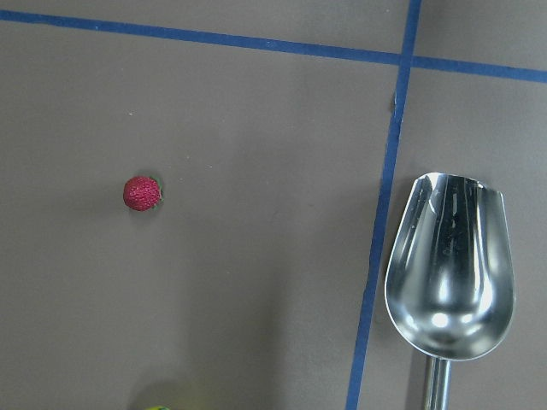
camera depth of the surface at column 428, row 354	30.7 cm
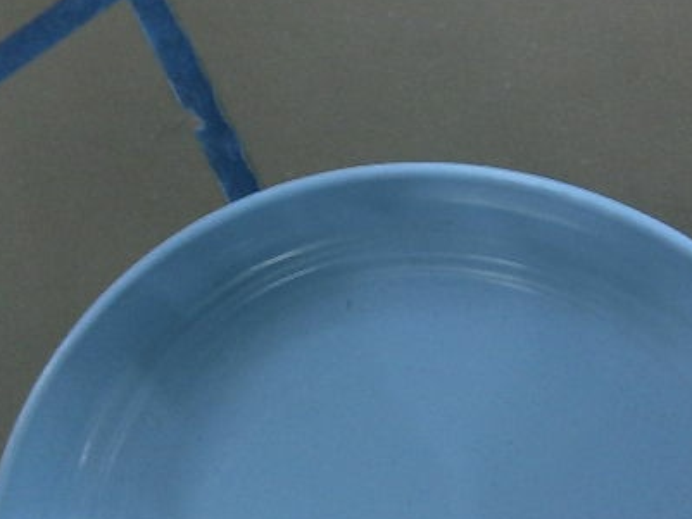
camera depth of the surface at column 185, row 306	18.4 cm
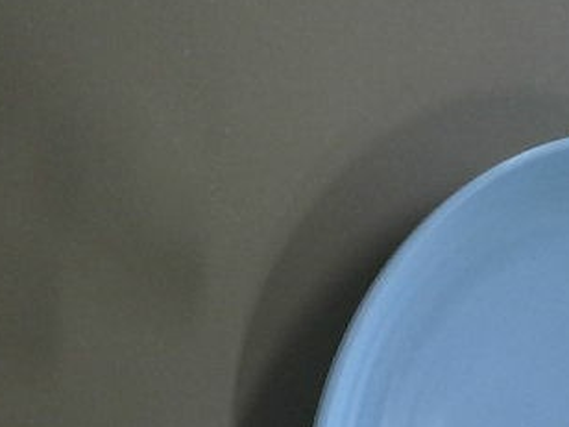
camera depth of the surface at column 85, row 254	22.2 cm
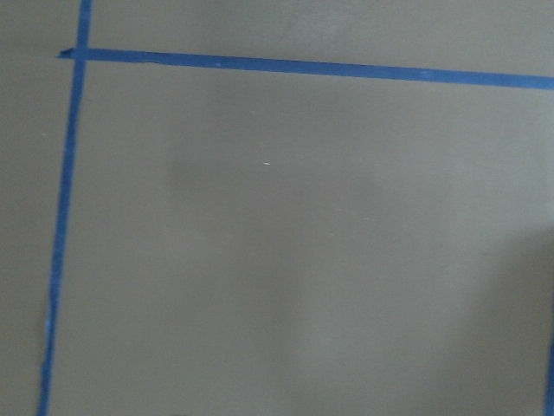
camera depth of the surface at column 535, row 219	31.3 cm
